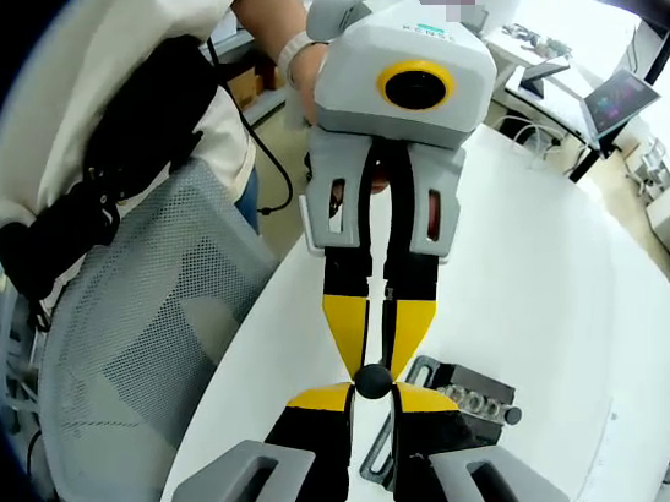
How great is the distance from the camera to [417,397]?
89 millimetres

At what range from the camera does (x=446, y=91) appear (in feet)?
0.25

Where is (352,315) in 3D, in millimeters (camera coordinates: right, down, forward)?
(8, 30, 118)

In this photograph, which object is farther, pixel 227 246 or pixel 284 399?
pixel 227 246

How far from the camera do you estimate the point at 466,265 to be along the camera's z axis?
0.999 feet

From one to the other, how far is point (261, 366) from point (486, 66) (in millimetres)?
296

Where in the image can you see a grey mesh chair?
[147,369]

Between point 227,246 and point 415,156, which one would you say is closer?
point 415,156

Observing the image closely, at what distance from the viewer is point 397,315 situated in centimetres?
11.9

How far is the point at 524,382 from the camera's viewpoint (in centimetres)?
22.8

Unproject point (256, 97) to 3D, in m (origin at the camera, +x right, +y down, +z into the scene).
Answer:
(-0.556, -1.031, 1.481)

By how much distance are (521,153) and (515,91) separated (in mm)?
153

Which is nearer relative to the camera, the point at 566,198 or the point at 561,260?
the point at 561,260

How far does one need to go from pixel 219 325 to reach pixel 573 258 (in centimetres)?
56.1

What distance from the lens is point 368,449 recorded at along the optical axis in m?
0.21

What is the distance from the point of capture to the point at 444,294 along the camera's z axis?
11.29 inches

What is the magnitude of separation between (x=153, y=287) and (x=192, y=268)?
4.7cm

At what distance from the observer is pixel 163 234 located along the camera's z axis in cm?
20.3
